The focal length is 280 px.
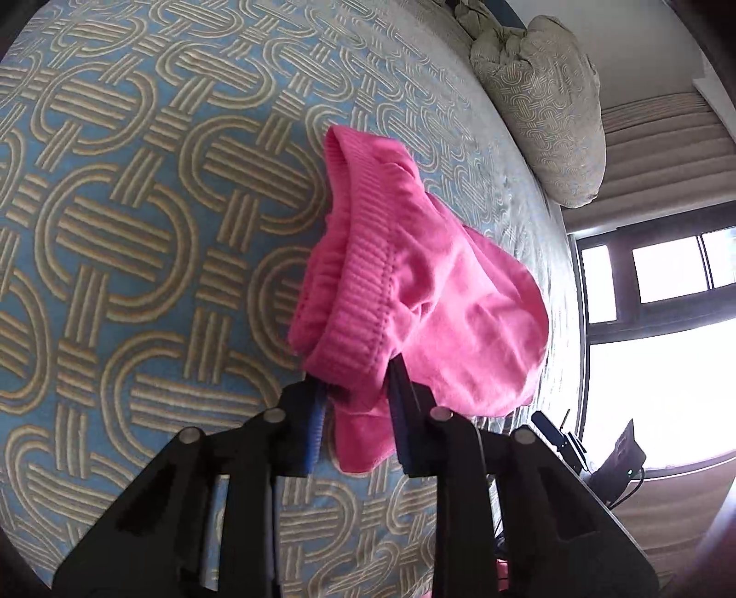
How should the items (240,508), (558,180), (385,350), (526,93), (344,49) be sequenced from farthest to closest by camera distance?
(558,180) > (526,93) > (344,49) > (385,350) > (240,508)

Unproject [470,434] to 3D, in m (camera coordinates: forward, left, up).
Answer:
(0.067, -0.031, -0.039)

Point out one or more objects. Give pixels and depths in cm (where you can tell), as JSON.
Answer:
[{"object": "pink pants", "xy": [414, 285]}, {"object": "patterned bedspread", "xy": [115, 239]}, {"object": "grey patterned pillow", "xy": [543, 97], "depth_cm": 44.5}, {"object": "window", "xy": [653, 276]}]

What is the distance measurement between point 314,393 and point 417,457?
4.0 cm

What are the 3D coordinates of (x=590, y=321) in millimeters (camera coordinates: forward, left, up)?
(1586, -1737, -207)

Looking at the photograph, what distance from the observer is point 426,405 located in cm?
8.4

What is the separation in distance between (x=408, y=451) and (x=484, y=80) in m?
0.78

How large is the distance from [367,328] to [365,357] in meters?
0.01

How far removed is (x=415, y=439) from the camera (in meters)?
0.07

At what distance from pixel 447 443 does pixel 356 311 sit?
52 mm

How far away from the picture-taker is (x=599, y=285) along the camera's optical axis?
1.56m

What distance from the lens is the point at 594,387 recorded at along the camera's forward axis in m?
1.45

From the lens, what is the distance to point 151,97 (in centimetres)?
9.1

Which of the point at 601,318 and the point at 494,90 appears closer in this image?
the point at 494,90

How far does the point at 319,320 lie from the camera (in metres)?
0.10

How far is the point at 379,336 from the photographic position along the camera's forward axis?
0.10 meters

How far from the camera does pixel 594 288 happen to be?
5.244 feet

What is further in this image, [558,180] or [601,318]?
[601,318]
